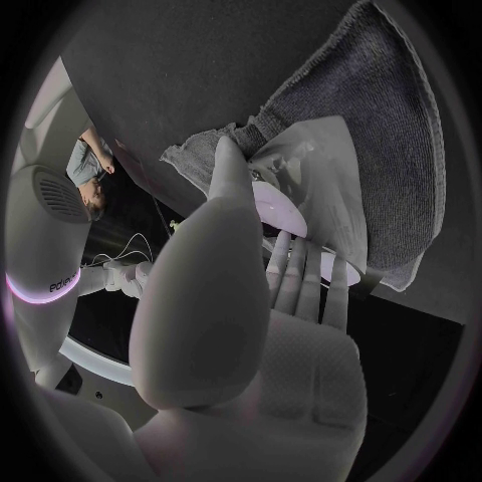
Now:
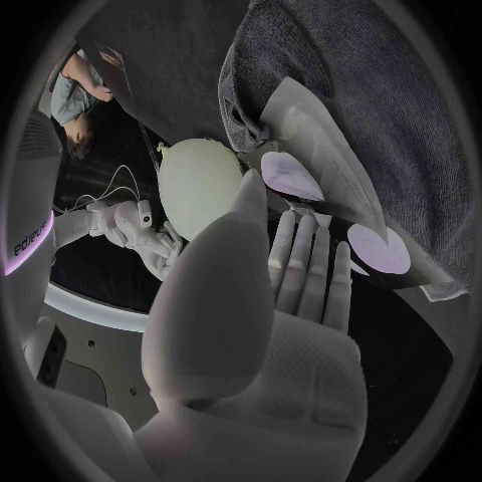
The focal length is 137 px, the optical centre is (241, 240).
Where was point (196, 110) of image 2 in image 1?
[196, 197]
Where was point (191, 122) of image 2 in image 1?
[193, 202]
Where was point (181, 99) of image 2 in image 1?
[184, 189]
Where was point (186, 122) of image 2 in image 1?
[189, 201]
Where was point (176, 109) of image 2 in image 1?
[181, 194]
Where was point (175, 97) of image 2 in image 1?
[180, 188]
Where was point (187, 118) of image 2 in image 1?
[189, 200]
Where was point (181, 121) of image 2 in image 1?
[185, 200]
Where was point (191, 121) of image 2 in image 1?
[192, 201]
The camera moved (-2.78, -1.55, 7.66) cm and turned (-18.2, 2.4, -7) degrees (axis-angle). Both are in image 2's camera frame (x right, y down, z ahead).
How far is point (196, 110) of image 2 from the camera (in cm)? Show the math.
Match in image 1: (196, 197)
Lens distortion: too large to triangulate
Depth ≈ 16.6 cm
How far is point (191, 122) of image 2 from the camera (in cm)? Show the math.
Match in image 1: (193, 202)
Lens distortion: too large to triangulate
Depth ≈ 21.1 cm
